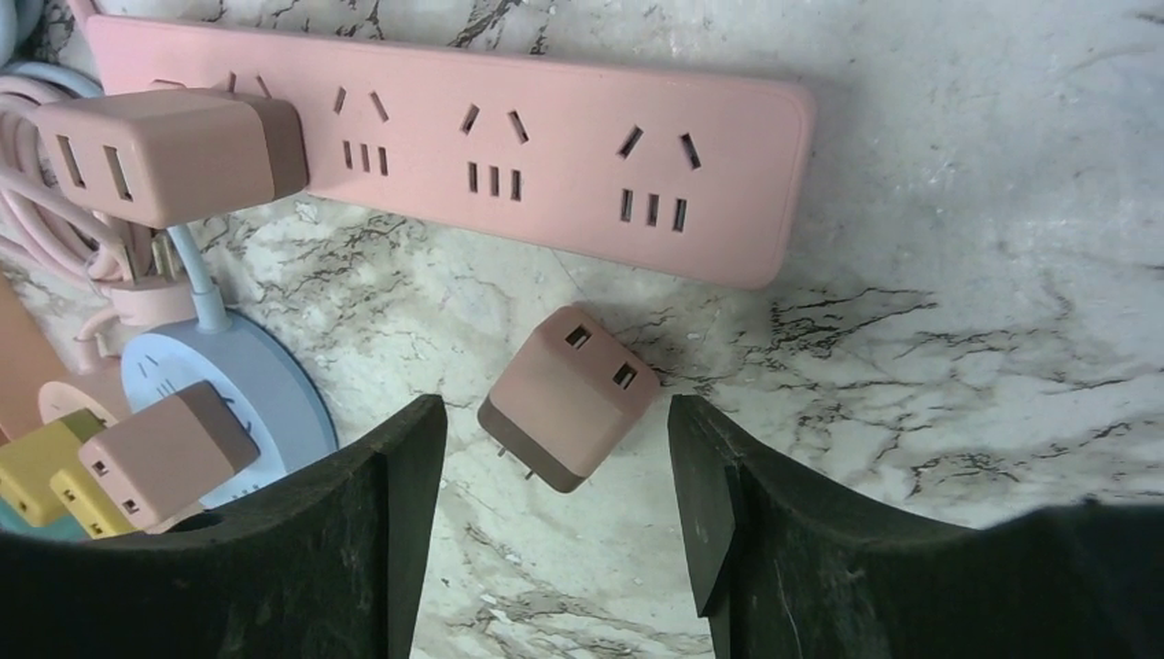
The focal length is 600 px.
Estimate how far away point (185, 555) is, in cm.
5.0
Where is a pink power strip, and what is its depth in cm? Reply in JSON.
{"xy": [627, 165], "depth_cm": 13.4}
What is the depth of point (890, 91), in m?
0.13
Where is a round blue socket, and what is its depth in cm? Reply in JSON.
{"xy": [176, 356], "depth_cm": 25.1}
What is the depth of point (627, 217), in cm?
14.0
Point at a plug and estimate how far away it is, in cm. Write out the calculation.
Location: (575, 390)
Opposite edges: (517, 457), (615, 340)
Apparent size = sqrt((615 - 517)**2 + (457 - 340)**2) = 153 px
Real size ~ 4.6 cm
Distance = focal length * real size / apparent size = 600 * 4.6 / 153 = 18.0 cm
